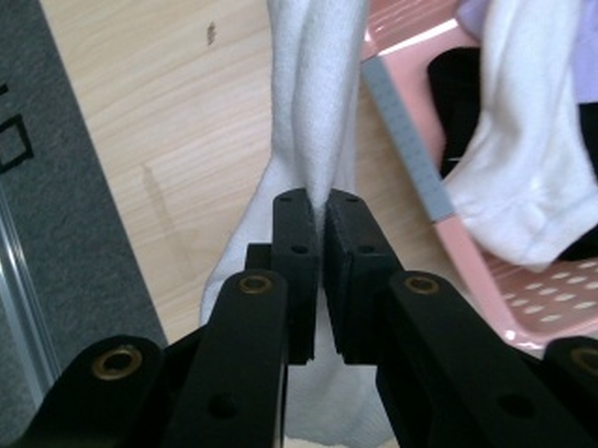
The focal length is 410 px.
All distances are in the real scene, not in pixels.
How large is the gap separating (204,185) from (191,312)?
3.48 inches

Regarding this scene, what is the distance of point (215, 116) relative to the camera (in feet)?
0.92

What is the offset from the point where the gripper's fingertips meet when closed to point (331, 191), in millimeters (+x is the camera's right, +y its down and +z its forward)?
(3, -17, 7)

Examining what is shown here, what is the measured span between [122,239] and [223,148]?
79.3cm

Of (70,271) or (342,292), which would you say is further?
(70,271)

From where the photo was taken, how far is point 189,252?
0.28 meters

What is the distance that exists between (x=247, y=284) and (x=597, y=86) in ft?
0.83

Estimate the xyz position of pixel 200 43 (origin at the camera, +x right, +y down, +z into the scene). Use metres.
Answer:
(-0.069, -0.127, 0.282)

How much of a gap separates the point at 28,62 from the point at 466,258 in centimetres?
122.1

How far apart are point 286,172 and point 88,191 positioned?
990 mm

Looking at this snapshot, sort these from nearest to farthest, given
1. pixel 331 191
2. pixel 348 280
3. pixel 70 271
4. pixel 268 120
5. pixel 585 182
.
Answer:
pixel 348 280, pixel 331 191, pixel 585 182, pixel 268 120, pixel 70 271

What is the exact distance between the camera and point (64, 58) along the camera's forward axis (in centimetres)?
29.8

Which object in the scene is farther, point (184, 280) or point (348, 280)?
point (184, 280)

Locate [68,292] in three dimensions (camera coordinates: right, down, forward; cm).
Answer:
(-57.5, 17.0, 98.9)

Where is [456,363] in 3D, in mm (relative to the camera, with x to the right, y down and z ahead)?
(22, 20, 58)

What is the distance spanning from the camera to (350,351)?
89 millimetres

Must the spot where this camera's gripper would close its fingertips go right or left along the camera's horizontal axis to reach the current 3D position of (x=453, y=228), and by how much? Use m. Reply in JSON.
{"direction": "right", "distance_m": 0.060}

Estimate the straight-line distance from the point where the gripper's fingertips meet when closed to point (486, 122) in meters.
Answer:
0.16

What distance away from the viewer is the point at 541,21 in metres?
0.21

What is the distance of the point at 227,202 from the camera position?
0.28m

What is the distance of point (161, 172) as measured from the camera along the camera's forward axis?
0.28 metres

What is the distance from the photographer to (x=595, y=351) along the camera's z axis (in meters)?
0.06

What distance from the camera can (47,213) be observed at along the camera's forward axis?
3.285ft

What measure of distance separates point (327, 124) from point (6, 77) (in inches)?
49.26

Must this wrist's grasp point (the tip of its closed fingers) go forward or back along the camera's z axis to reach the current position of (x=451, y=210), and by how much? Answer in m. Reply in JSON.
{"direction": "forward", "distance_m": 0.063}

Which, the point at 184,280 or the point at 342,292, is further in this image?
the point at 184,280

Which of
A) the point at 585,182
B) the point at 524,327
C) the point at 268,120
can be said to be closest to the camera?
the point at 524,327
